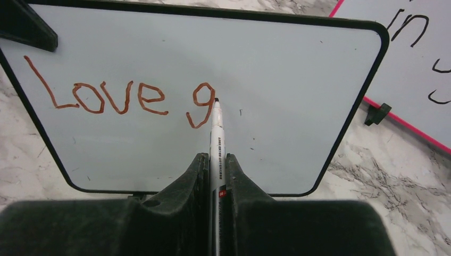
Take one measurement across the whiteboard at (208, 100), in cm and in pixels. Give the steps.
Real size ~ 29.7 cm
Opposite edges: (19, 94), (357, 106)
Size in the image = sqrt((357 - 19)**2 + (106 - 94)**2) = 338 px
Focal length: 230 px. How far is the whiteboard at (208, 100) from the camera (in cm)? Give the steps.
Depth = focal length * real size / size in the image = 230 * 29.7 / 338 = 20.2 cm
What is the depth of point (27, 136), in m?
0.308
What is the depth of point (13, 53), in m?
0.173
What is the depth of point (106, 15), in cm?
15.9
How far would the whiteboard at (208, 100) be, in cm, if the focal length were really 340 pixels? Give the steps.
Depth = focal length * real size / size in the image = 340 * 29.7 / 338 = 29.9 cm
